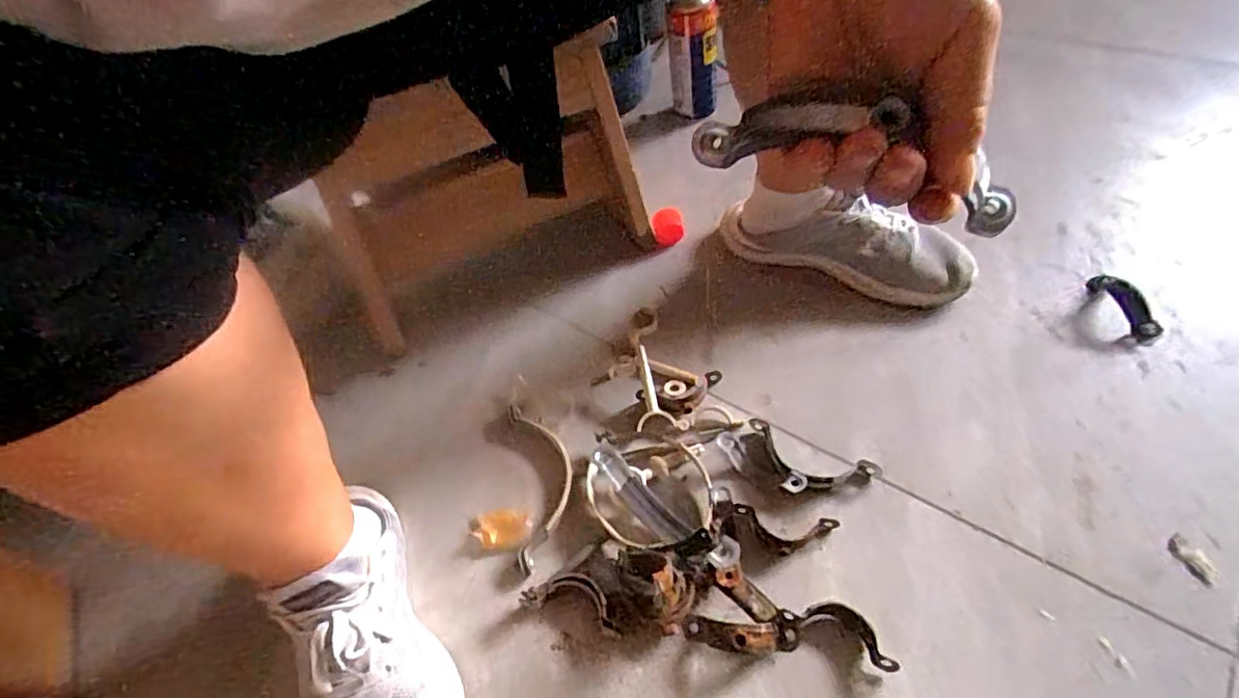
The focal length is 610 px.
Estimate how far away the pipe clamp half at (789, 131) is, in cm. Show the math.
Endpoints: (690, 145), (915, 112)
Physical size: about 9.8 cm
Apparent size = sqrt((915 - 690)^2 + (145 - 112)^2) = 227 px
Distance from the camera = focal length * physical size / apparent size = 610 * 9.8 / 227 = 26.3 cm
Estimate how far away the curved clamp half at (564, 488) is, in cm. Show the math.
Endpoints: (521, 407), (530, 577)
Physical size: about 15.1 cm
Apparent size = sqrt((530 - 521)^2 + (577 - 407)^2) = 170 px
Distance from the camera = focal length * physical size / apparent size = 610 * 15.1 / 170 = 54.2 cm
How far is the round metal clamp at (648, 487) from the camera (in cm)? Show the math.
Endpoints: (584, 492), (713, 492)
Physical size: about 10.8 cm
Apparent size = 713 - 584 = 129 px
Distance from the camera = focal length * physical size / apparent size = 610 * 10.8 / 129 = 51.1 cm
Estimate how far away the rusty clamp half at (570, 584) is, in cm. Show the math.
Endpoints: (520, 598), (619, 631)
Physical size: about 8.1 cm
Apparent size = sqrt((619 - 520)^2 + (631 - 598)^2) = 104 px
Distance from the camera = focal length * physical size / apparent size = 610 * 8.1 / 104 = 47.5 cm
